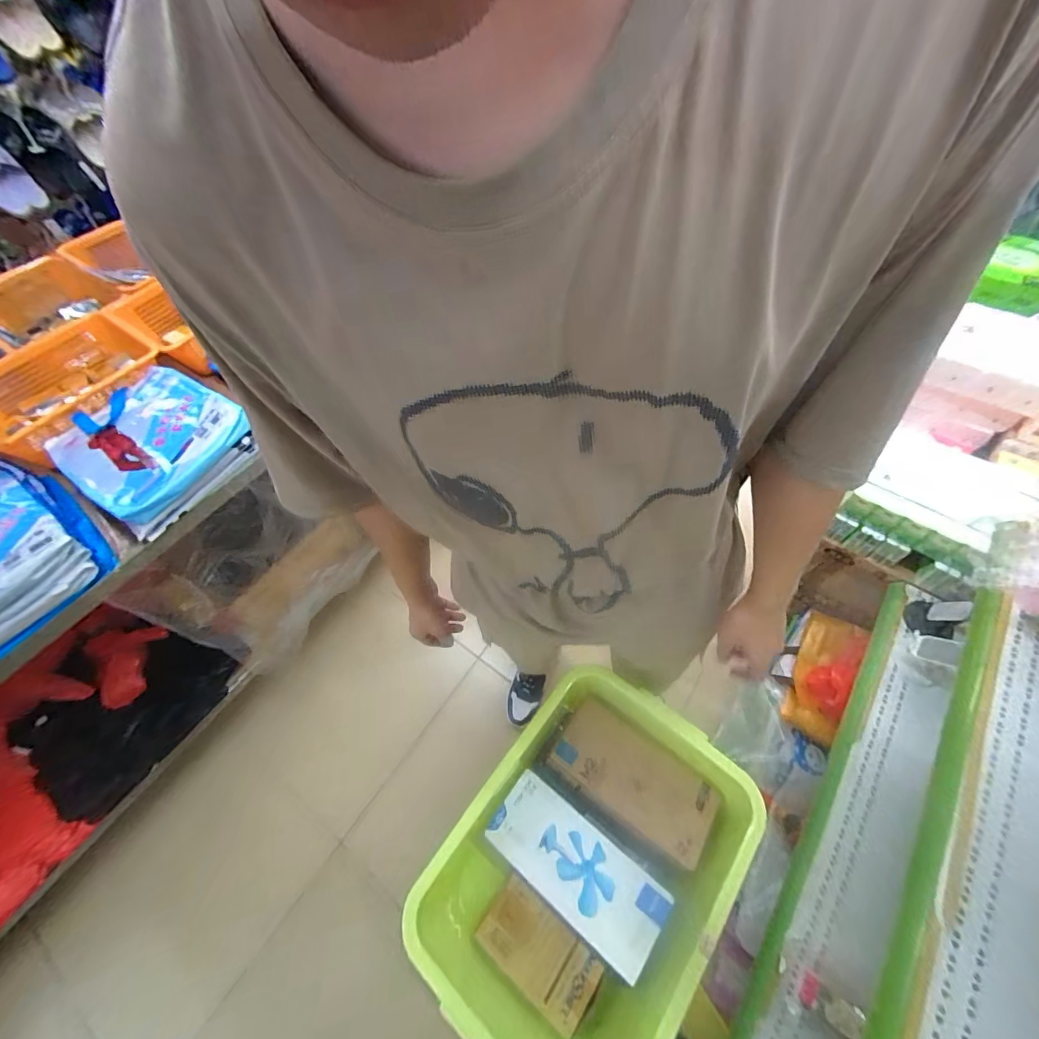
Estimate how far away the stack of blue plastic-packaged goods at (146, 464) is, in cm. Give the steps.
Opposite edges: (91, 502), (210, 387)
Physical span ≈ 32.5 cm
Span in pixels = sqrt((210 - 91)^2 + (502 - 387)^2) = 165 px
Focal length ≈ 440 px
Distance = focal length * physical span / span in pixels = 440 * 32.5 / 165 = 86.7 cm
